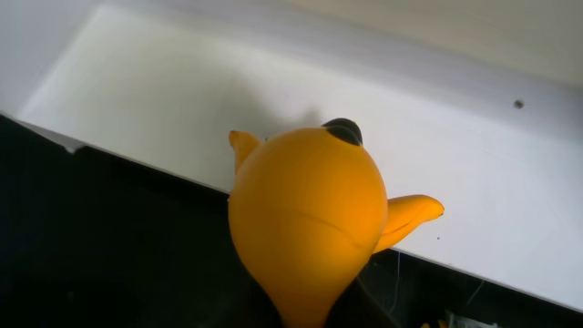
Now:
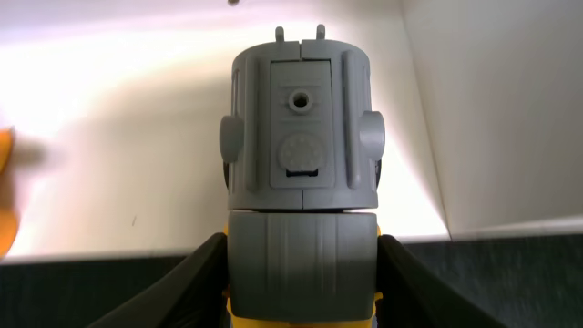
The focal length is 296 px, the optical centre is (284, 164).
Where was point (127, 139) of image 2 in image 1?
[447, 187]
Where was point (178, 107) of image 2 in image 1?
[485, 177]
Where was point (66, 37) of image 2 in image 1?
[405, 92]
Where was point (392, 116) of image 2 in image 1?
out of view
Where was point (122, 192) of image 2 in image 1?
[442, 224]
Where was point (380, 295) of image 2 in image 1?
on the gripper
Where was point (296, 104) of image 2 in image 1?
out of view
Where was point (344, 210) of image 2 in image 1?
out of view
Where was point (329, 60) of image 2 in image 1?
out of view
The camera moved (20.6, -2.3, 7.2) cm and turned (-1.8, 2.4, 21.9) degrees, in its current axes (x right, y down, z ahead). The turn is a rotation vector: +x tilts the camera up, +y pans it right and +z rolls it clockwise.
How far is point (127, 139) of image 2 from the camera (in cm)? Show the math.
Match in image 1: (447, 187)
Lens distortion: small
With the camera's turn undone = (447, 187) rotated by (1.8, -2.4, -21.9) degrees = (427, 119)
Shift in x = 427 - 127 = 300 px
Pixels from centre = 427 - 284 = 143 px
Depth = (focal length * move right - pixels from centre * move ahead) / shift = (296 * 20.6 - 143 * 7.2) / 300 = (6097.6 - 1029.6) / 300 = 5068 / 300 = 16.9 cm
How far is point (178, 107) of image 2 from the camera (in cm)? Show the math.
Match in image 1: (485, 177)
Lens distortion: small
With the camera's turn undone = (485, 177) rotated by (1.8, -2.4, -21.9) degrees = (457, 96)
Shift in x = 457 - 178 = 279 px
Pixels from centre = 457 - 284 = 173 px
Depth = (focal length * move right - pixels from centre * move ahead) / shift = (296 * 20.6 - 173 * 7.2) / 279 = (6097.6 - 1245.6) / 279 = 4852 / 279 = 17.4 cm
